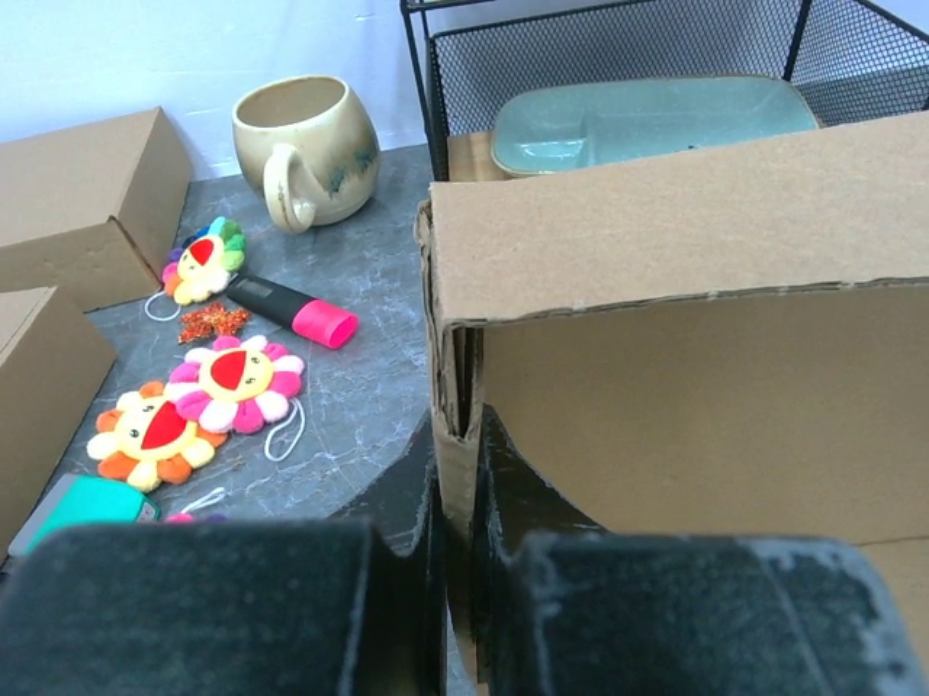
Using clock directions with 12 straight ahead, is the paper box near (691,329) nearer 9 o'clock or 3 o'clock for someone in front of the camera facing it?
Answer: 9 o'clock
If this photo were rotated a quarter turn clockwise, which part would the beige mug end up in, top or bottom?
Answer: top
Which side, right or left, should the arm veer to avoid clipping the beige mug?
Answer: right
